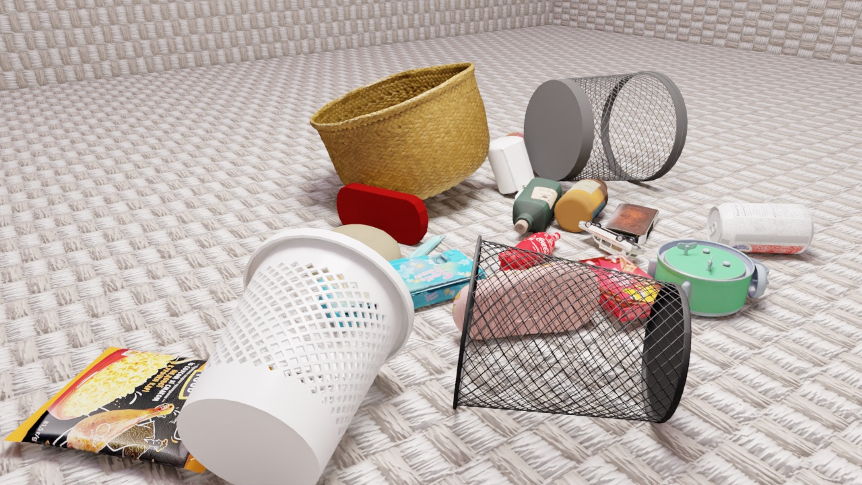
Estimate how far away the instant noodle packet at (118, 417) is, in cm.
66.7
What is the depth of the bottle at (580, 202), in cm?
110.4
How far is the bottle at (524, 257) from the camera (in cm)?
95.8
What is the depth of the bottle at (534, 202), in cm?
106.8
